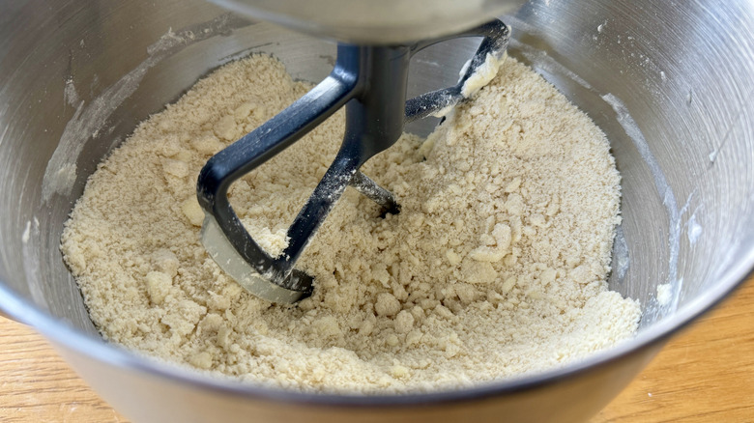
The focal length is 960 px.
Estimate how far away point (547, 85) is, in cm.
33.5
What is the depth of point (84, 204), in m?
0.31
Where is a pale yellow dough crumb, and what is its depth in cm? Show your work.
Position in the image: (371, 272)
Edge pixels: (62, 245), (611, 241)
Size in the image = √((611 − 62)² + (245 − 241)²) = 549 px
Physical size ≈ 17.5 cm
Distance from the camera = focal length × physical size ÷ size in the image = 960 × 17.5 ÷ 549 = 30.6 cm
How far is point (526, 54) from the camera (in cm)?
34.0
